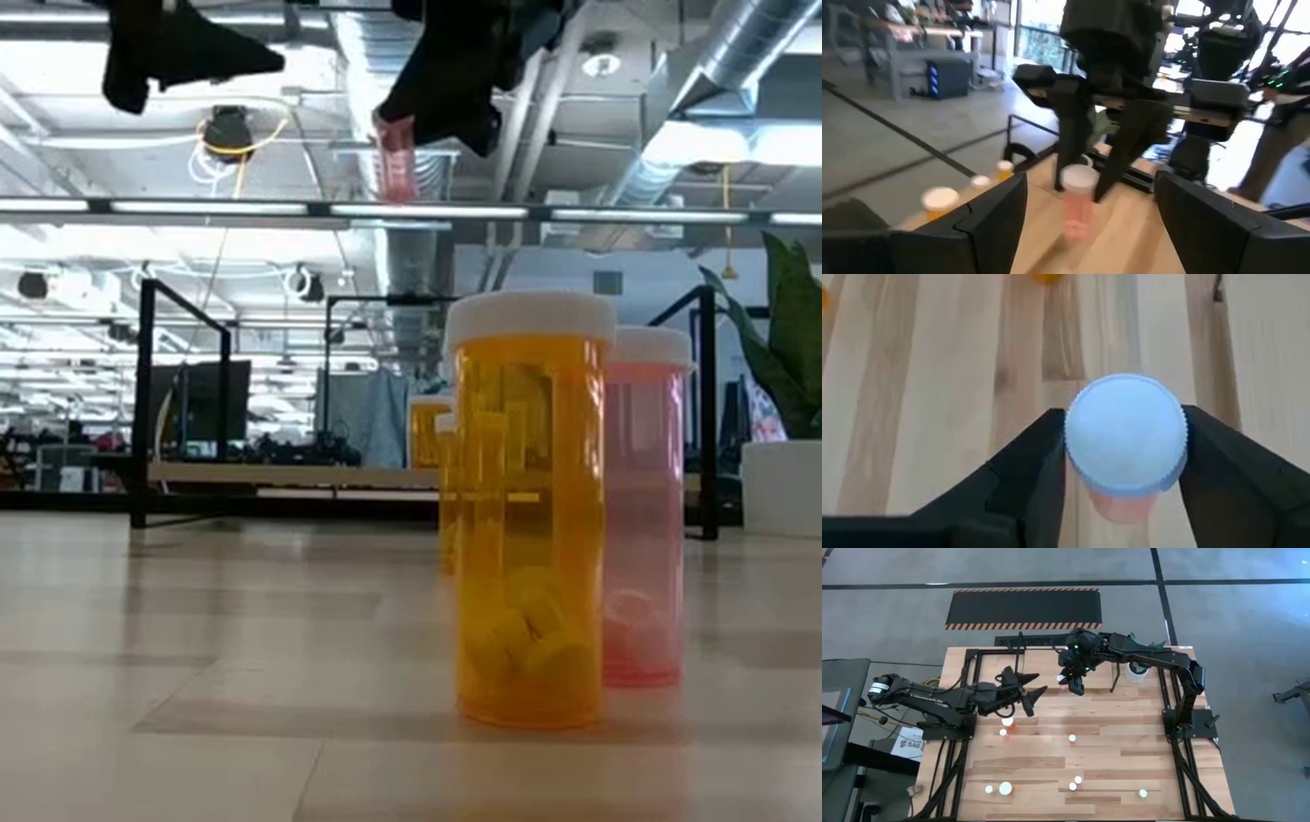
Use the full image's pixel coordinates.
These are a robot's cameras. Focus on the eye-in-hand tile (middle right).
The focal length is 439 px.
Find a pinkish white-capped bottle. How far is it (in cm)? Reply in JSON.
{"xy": [1122, 443], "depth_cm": 8.8}
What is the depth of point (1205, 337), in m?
0.379
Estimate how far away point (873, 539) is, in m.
0.034
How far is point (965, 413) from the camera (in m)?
0.388
